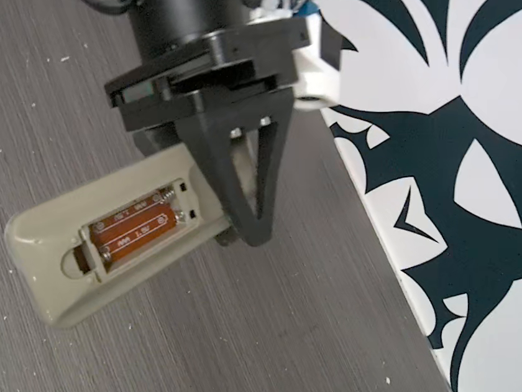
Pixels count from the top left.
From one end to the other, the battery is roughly 42 mm.
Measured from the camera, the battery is 191 mm away.
